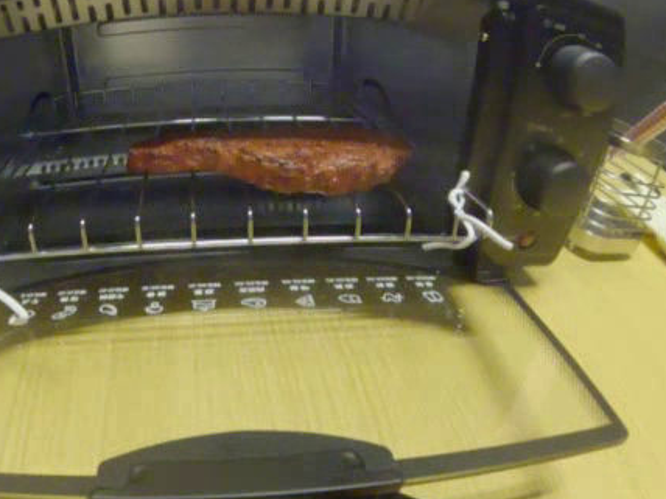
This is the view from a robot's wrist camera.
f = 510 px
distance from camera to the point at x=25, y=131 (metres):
0.291
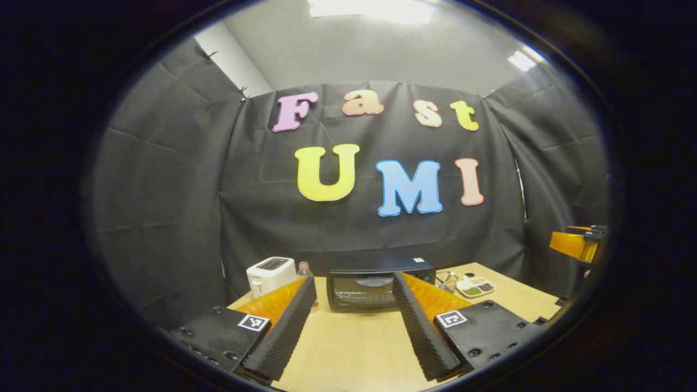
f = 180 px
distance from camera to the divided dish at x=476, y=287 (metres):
0.504
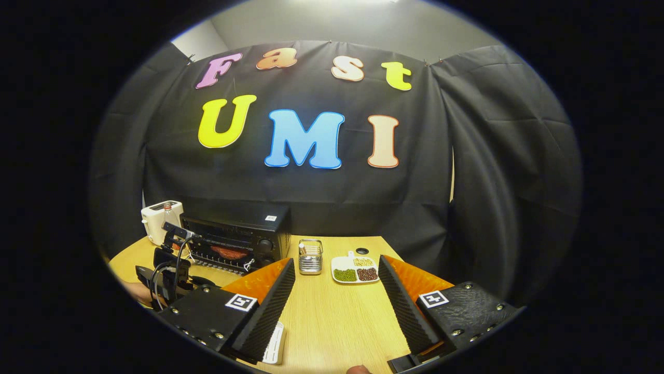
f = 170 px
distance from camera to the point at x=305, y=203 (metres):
0.731
